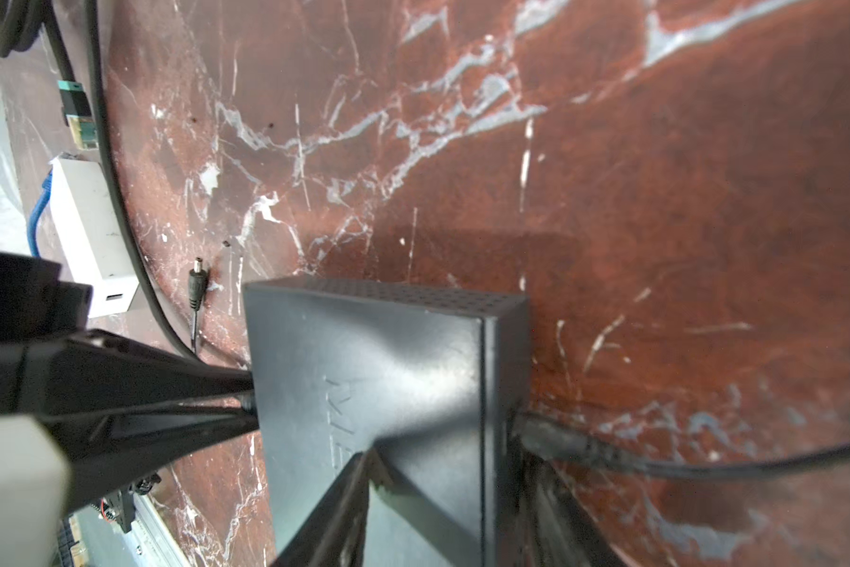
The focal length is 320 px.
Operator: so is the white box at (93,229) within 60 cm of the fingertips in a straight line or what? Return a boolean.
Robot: true
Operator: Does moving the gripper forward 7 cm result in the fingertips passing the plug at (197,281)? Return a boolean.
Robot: false
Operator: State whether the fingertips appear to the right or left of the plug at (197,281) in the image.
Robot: right
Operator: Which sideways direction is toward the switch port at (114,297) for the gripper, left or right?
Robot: left
